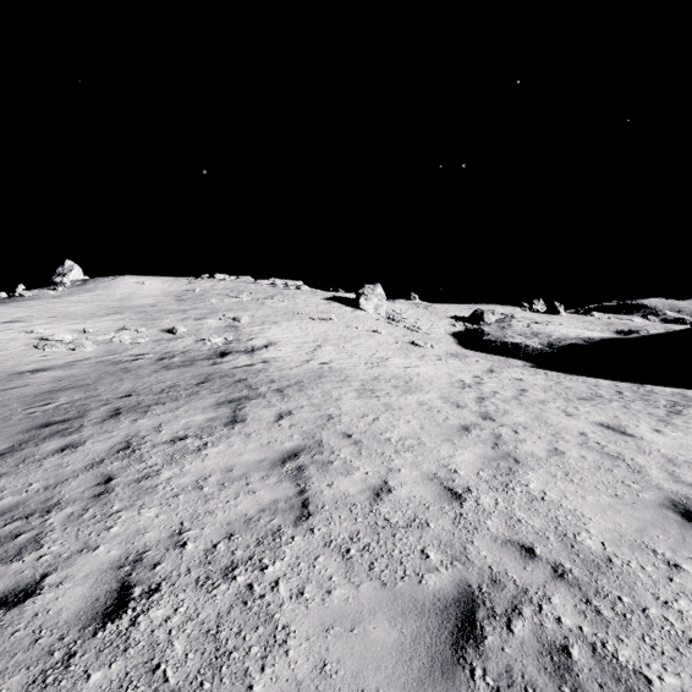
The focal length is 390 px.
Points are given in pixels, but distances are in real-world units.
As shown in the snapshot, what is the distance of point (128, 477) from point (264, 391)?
5.50 metres

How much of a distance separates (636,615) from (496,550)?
4.19 ft

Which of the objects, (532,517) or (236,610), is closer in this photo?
(236,610)

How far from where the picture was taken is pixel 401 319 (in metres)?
38.0

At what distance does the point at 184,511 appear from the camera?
203 inches

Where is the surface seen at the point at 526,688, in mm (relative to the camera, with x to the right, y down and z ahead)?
(1268, 2409, 2739)

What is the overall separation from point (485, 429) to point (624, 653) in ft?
20.0

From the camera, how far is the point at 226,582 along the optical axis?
12.8ft

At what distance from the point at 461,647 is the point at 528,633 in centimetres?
60

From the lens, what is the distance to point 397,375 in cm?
1582

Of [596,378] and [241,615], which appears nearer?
[241,615]

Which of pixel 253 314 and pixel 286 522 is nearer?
pixel 286 522

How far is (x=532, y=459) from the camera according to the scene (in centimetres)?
718

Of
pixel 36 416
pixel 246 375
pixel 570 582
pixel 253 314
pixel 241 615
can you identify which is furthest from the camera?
pixel 253 314

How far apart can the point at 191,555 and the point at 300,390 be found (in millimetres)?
7558

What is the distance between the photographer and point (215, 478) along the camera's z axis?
607cm

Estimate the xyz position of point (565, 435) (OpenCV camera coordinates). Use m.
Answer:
(4.97, 2.04, 8.75)

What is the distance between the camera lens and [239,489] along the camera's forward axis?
5739 millimetres

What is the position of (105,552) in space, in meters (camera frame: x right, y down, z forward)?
(-2.62, 2.25, 4.35)

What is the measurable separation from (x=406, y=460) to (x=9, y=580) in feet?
17.1

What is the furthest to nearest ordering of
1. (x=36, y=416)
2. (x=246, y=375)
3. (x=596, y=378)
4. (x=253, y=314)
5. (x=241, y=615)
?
1. (x=253, y=314)
2. (x=596, y=378)
3. (x=246, y=375)
4. (x=36, y=416)
5. (x=241, y=615)

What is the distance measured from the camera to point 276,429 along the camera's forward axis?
828 centimetres

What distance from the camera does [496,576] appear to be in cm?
390
